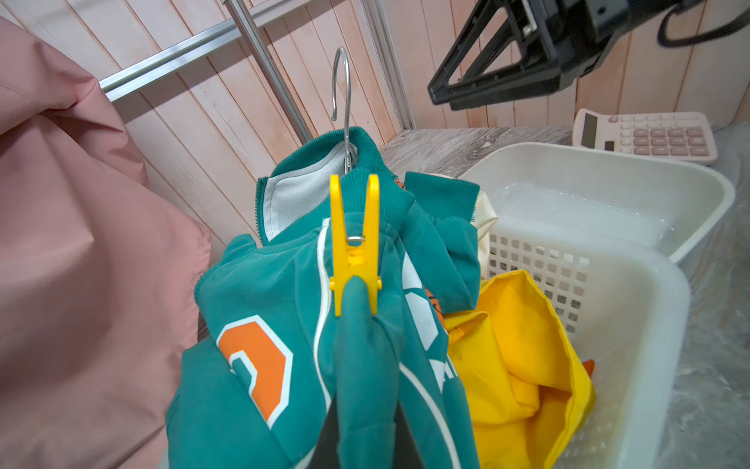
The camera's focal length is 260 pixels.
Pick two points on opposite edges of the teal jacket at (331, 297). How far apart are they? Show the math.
Real span ≈ 19.7 cm
Endpoints: (195, 297), (477, 297)
Span in pixels = 477 - 195 = 282 px
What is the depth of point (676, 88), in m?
0.415
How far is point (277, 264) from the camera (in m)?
0.143
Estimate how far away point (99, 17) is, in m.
0.436
